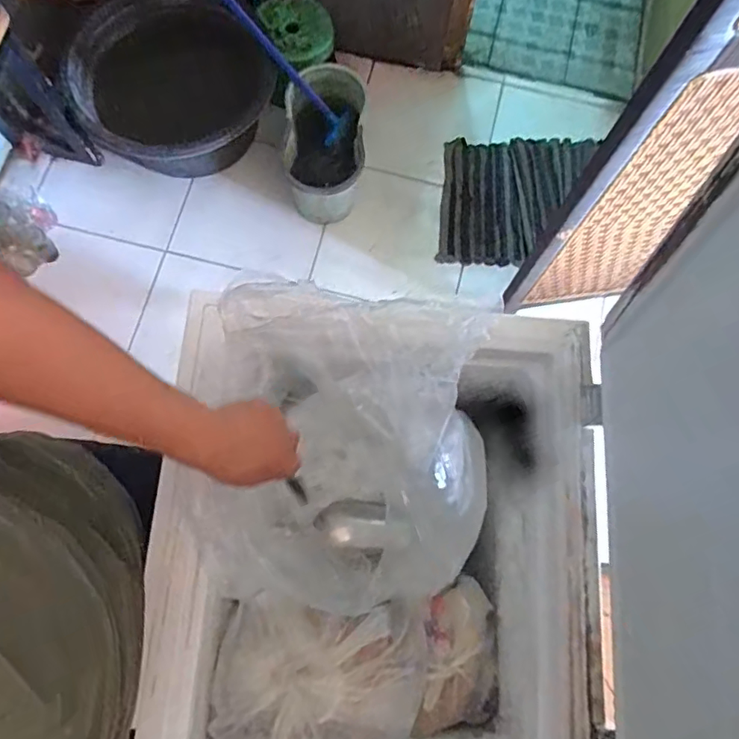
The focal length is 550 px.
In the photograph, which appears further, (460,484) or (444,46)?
(444,46)

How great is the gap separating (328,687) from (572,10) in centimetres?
197.6

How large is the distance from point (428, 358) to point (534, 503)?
231 millimetres

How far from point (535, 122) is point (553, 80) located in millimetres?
228

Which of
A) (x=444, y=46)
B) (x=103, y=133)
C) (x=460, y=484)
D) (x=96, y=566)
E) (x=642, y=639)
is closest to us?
(x=96, y=566)

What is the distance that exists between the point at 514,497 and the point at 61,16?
5.415 ft

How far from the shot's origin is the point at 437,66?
164.3 centimetres

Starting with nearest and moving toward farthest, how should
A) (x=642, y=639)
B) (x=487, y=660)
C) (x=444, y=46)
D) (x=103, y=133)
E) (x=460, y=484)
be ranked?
(x=460, y=484) < (x=487, y=660) < (x=642, y=639) < (x=103, y=133) < (x=444, y=46)

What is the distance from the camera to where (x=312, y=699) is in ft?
1.741

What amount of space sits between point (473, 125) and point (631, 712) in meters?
1.442

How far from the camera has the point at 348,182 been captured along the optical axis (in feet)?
4.407

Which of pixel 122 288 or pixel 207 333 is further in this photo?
pixel 122 288

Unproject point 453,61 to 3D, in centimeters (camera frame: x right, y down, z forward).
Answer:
(25.0, -91.8, 162.6)

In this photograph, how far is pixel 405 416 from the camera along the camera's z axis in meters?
0.533

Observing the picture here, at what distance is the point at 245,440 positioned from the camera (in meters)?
0.490

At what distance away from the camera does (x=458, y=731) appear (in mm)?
640

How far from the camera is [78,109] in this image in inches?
52.70

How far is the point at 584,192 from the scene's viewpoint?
35.05 inches

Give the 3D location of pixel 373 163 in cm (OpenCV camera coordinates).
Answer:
(1.2, -59.2, 156.4)

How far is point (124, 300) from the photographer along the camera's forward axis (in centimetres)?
147.9

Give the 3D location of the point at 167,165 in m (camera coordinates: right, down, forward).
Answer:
(-0.572, -0.578, 1.544)

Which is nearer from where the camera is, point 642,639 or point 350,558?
point 350,558

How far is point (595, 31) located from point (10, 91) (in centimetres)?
173.6
